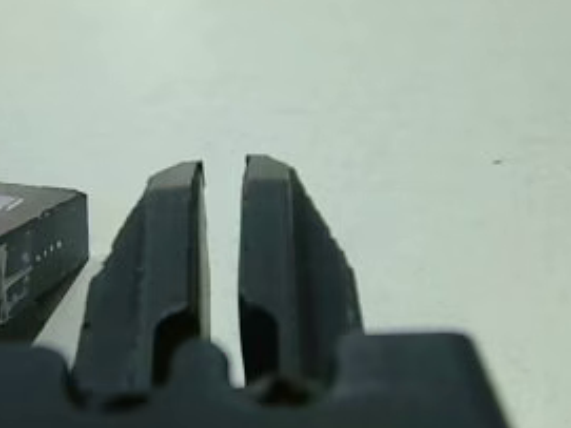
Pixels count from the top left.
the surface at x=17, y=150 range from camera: 272 mm
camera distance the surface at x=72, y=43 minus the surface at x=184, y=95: 57 mm
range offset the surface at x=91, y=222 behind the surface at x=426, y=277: 31 mm
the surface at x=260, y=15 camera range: 350 mm
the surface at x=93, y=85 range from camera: 312 mm
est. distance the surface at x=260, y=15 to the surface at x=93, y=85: 103 mm
